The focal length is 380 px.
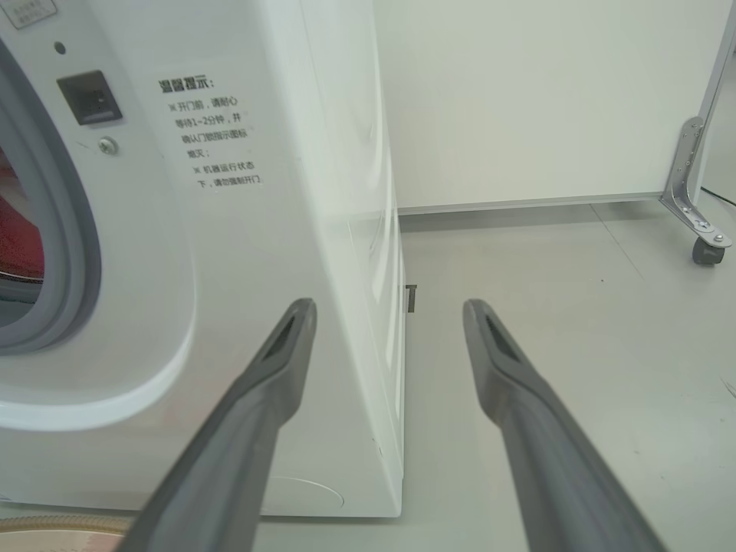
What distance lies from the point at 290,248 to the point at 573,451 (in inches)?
5.72

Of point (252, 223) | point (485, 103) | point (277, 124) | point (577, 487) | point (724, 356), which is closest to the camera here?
point (577, 487)

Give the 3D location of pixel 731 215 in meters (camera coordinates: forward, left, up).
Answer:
(0.783, -0.795, 0.132)

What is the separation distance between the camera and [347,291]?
0.217 m

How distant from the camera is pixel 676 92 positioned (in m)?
0.634

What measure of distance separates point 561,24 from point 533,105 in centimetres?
12.9

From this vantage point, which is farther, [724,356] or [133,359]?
[724,356]

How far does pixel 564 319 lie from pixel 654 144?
0.400m

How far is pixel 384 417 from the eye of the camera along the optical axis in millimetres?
325

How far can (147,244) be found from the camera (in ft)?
0.677

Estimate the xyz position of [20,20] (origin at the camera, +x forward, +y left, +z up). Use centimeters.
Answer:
(14.2, 13.8, 10.1)

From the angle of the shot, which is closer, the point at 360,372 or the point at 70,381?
the point at 360,372

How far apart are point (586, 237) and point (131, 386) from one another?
0.834 meters

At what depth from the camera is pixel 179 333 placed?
0.247m

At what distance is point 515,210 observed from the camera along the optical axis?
90.9 cm

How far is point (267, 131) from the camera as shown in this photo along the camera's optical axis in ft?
0.484

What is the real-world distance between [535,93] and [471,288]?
37.0 cm

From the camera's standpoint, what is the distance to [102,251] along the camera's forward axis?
0.701 ft

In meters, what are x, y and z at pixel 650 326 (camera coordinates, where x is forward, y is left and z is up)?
(0.587, -0.452, -0.081)

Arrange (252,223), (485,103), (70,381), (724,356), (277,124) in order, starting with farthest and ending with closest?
(485,103) > (724,356) > (70,381) > (252,223) > (277,124)

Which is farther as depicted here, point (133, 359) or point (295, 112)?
point (133, 359)

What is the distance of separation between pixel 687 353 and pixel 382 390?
51.1cm

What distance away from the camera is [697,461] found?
16.63 inches
